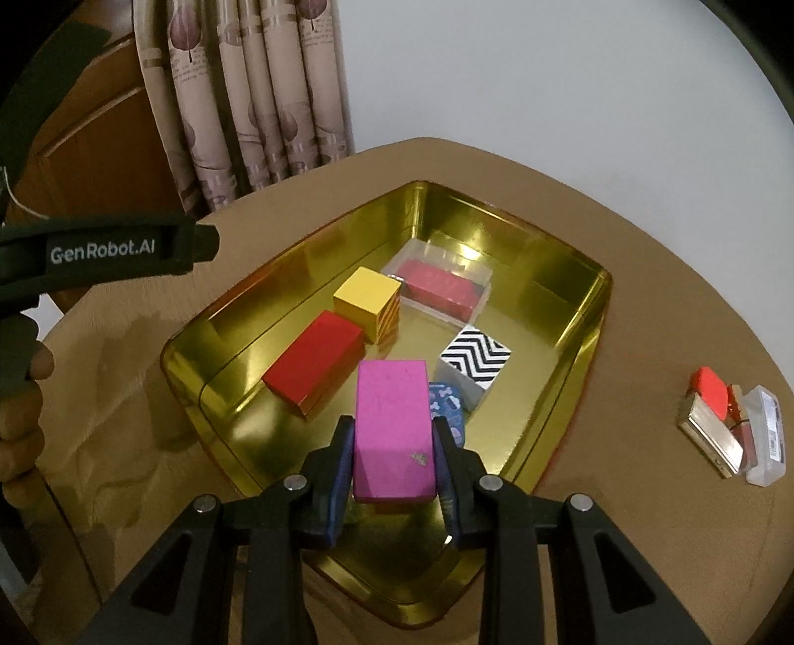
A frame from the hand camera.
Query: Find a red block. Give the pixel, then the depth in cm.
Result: [313, 365], 16.9 cm
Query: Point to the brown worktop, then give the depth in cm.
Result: [621, 278], 23.8 cm
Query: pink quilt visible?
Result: no
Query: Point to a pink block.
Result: [392, 427]
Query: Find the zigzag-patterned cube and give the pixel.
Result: [474, 360]
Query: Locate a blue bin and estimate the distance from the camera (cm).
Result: I'd need a view that shows the blue bin, and this one doesn't.
